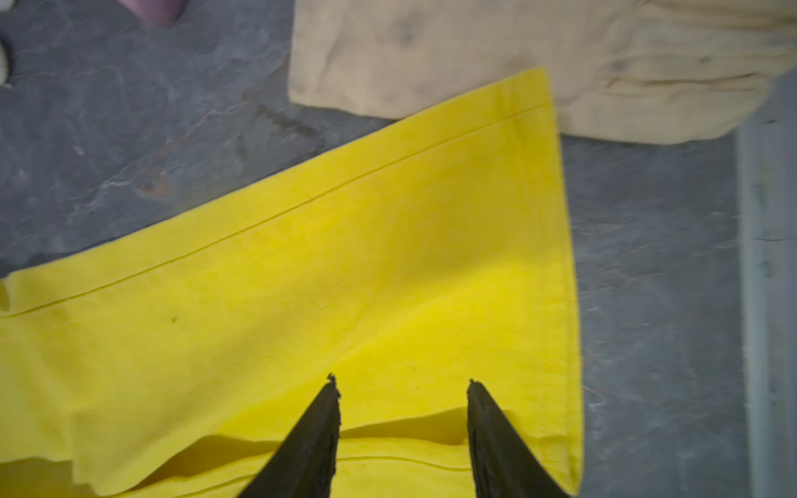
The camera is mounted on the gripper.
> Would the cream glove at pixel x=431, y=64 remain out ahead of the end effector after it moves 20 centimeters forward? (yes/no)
No
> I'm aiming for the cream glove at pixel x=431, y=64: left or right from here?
right
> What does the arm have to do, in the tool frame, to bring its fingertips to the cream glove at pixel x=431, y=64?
Right by 1.4 centimeters / up by 10.0 centimeters / forward by 10.0 centimeters
